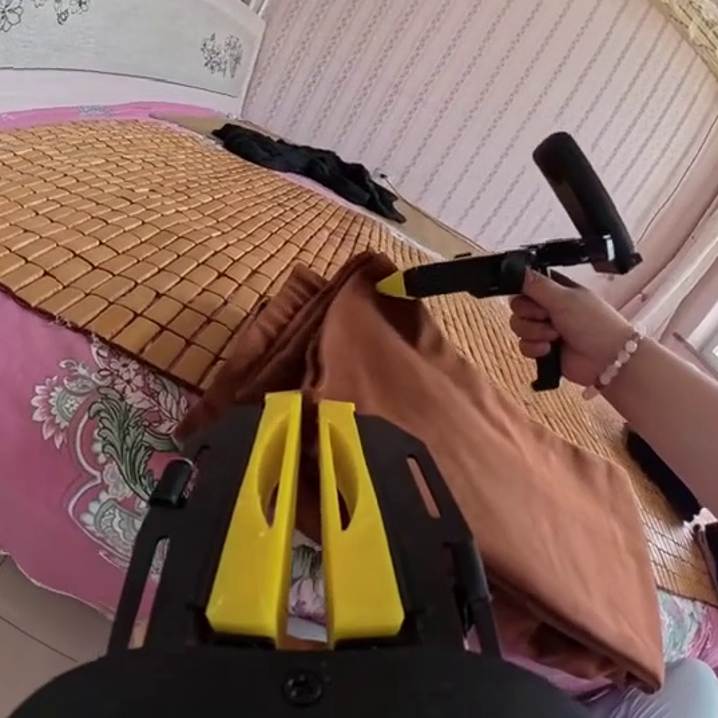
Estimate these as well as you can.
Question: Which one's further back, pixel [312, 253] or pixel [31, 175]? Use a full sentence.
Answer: As for pixel [312, 253] and pixel [31, 175], the farther away is pixel [312, 253].

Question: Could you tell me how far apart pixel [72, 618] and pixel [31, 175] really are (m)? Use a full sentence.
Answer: As the crow flies, pixel [72, 618] to pixel [31, 175] is 0.658 metres.

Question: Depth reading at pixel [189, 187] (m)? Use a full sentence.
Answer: The camera is separated from pixel [189, 187] by 0.574 metres.

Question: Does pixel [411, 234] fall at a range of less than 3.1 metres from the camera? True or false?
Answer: True.

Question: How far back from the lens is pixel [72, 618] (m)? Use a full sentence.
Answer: Pixel [72, 618] is at a depth of 0.386 metres.

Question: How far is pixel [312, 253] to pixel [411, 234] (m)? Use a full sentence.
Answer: A string stretched from pixel [312, 253] to pixel [411, 234] would measure 0.741 metres.

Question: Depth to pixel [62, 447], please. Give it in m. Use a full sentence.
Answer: The camera's distance to pixel [62, 447] comes out to 0.178 metres.

